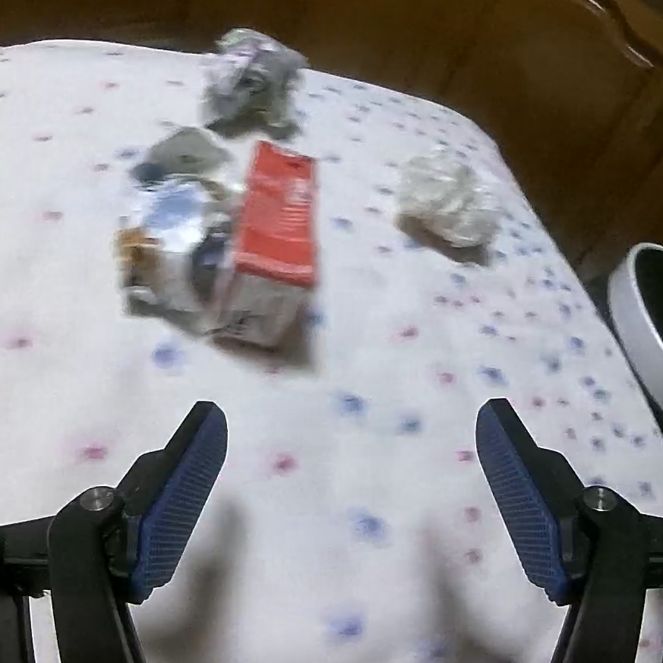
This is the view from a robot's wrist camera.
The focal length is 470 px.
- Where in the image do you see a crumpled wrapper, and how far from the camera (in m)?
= x=168, y=237, 0.173 meters
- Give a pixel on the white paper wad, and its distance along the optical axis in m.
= x=449, y=198, 0.268 meters
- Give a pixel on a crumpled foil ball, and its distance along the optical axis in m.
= x=248, y=80, 0.281 meters
